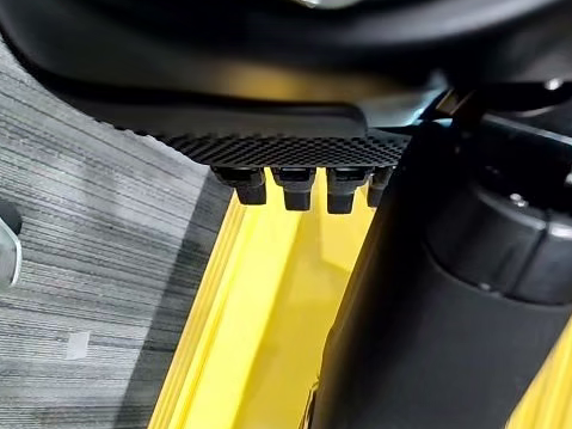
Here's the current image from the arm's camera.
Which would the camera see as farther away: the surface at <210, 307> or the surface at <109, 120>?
The surface at <210, 307>.
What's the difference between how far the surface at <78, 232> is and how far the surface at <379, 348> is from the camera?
49.2 cm.
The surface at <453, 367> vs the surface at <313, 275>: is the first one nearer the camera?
Yes.
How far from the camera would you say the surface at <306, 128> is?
6.8 cm.
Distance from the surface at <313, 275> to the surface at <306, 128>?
50.6 cm.
